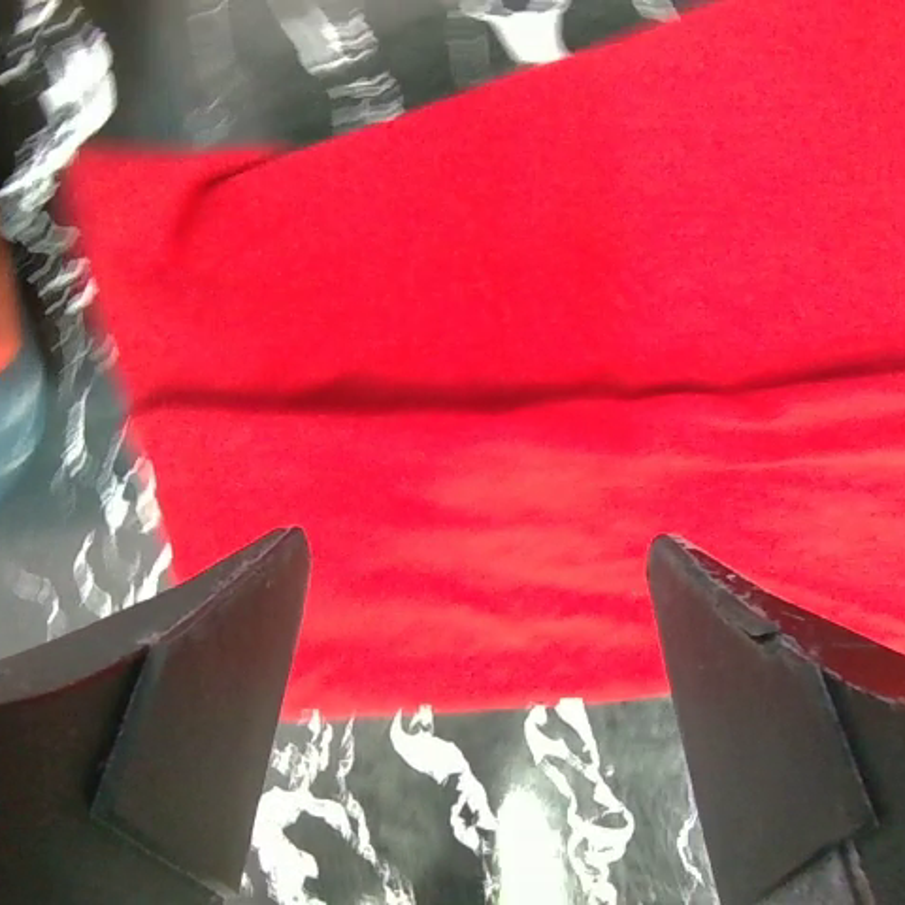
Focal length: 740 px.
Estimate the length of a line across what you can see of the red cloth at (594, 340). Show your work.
Real size ≈ 21.3 cm
Edge pixels: (575, 58), (618, 696)
Size in the image = sqrt((618 - 575)^2 + (696 - 58)^2) = 639 px
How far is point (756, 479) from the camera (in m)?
0.240
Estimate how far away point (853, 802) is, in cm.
6.8
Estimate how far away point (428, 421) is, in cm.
23.4
